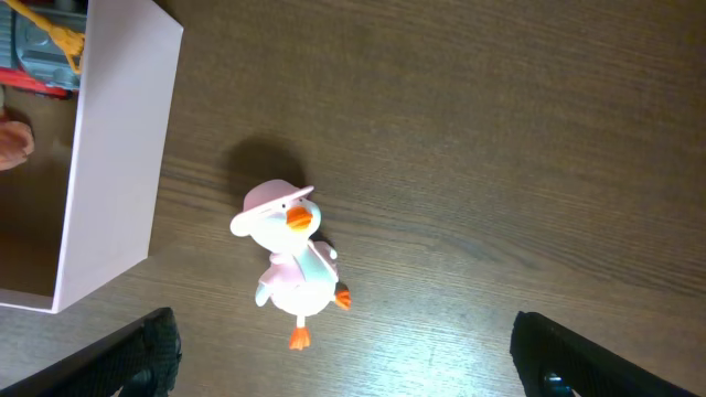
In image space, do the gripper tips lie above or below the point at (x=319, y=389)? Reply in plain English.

The gripper tips appear above the point at (x=319, y=389) in the photo.

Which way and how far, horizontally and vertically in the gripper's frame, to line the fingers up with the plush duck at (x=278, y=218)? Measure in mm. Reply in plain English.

Move the gripper 50 mm left and 44 mm down.

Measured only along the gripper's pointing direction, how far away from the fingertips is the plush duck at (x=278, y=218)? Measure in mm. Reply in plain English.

145 mm more.

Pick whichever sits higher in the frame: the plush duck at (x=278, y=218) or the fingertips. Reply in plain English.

The plush duck at (x=278, y=218) is higher in the frame.

